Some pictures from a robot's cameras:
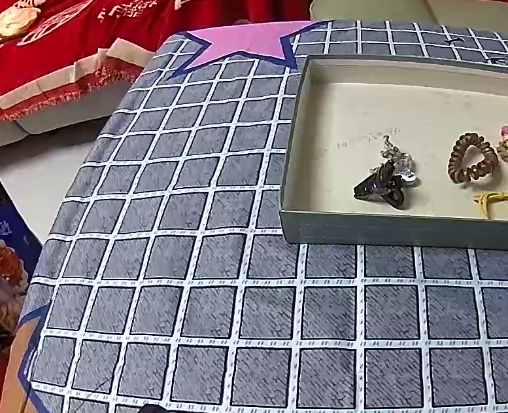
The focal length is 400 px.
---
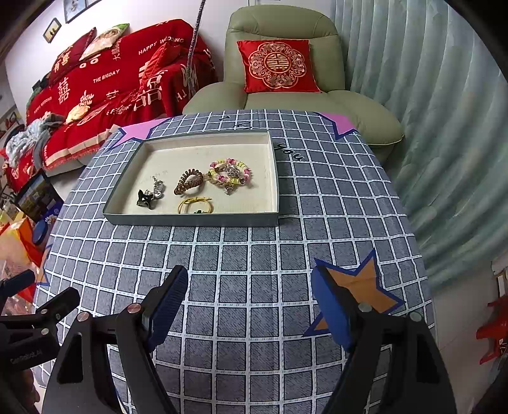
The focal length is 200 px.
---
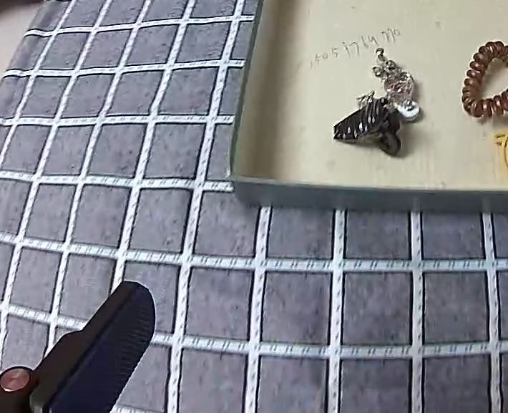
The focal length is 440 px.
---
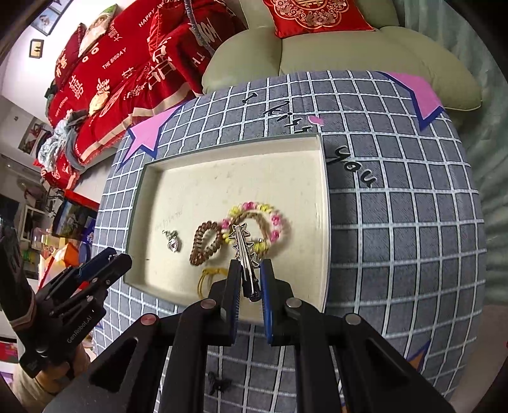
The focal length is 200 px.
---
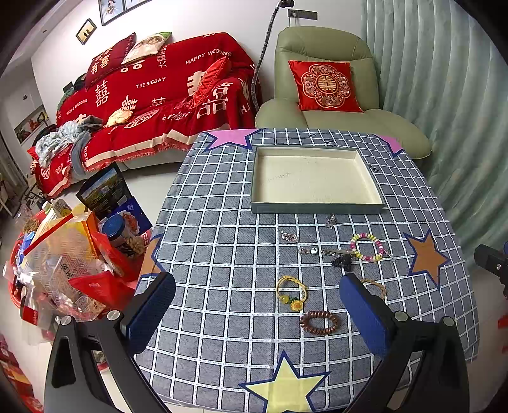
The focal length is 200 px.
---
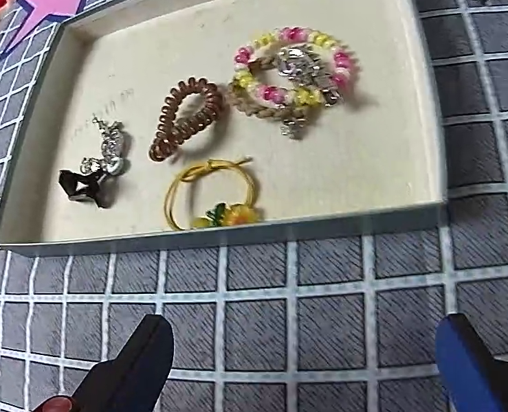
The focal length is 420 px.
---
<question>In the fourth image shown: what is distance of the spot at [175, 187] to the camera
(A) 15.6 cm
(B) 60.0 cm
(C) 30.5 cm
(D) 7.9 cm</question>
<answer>C</answer>
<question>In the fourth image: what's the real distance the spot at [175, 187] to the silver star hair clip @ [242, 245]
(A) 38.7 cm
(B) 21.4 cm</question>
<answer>B</answer>
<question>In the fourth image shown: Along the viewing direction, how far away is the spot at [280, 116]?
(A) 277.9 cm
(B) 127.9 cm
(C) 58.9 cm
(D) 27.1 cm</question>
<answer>D</answer>
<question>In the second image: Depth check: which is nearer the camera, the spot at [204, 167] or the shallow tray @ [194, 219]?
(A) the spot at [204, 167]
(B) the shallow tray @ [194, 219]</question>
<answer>B</answer>
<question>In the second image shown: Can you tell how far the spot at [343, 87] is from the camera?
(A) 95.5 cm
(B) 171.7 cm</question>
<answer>A</answer>
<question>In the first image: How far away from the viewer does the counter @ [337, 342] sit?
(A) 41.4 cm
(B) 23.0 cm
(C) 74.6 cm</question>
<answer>B</answer>
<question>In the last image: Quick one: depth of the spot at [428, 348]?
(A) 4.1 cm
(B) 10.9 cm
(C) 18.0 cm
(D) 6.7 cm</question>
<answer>C</answer>
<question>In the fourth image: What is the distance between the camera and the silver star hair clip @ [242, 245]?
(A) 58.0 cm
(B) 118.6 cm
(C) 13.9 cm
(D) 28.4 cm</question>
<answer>C</answer>
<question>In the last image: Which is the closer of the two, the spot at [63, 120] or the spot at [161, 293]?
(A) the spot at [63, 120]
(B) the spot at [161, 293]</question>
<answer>B</answer>
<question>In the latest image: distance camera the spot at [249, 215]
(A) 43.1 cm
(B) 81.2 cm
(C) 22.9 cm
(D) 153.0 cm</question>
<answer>C</answer>
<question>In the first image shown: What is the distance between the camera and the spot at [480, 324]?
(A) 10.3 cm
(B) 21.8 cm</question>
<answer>B</answer>
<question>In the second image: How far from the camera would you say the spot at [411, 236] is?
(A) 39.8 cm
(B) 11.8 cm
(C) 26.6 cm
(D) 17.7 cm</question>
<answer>C</answer>
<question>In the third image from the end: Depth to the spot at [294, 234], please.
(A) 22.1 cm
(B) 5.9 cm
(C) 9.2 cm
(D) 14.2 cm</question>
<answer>A</answer>
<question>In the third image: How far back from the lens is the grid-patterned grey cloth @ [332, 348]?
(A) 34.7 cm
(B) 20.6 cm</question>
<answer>B</answer>
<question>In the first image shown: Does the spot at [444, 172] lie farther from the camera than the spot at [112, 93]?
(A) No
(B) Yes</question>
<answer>A</answer>
